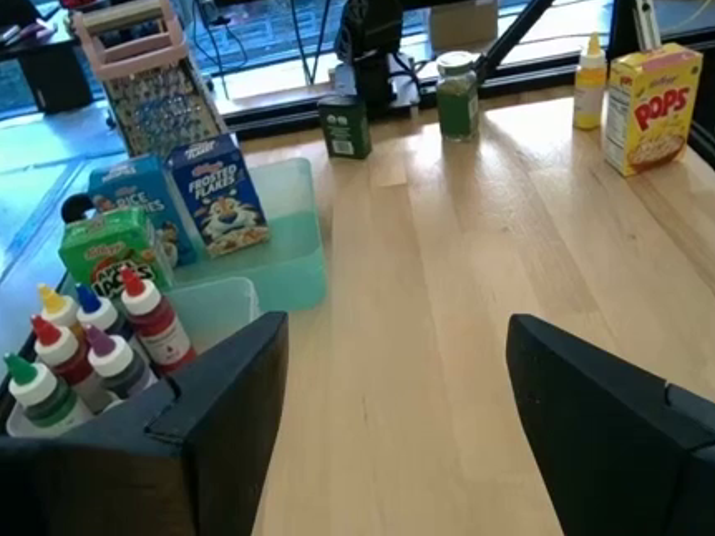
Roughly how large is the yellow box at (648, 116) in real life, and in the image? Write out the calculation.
Real size ≈ 12.8 cm
Opposite edges: (641, 170), (658, 49)
Size in the image = √((658 - 641)² + (170 - 49)²) = 122 px
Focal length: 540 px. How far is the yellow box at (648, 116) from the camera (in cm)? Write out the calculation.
Distance from the camera = focal length × real size / size in the image = 540 × 12.8 / 122 = 56.7 cm
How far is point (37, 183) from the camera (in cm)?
273.3
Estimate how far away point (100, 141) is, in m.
2.99
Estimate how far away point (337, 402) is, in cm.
43.4
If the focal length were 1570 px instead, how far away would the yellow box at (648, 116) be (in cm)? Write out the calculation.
Distance from the camera = focal length × real size / size in the image = 1570 × 12.8 / 122 = 164.7 cm
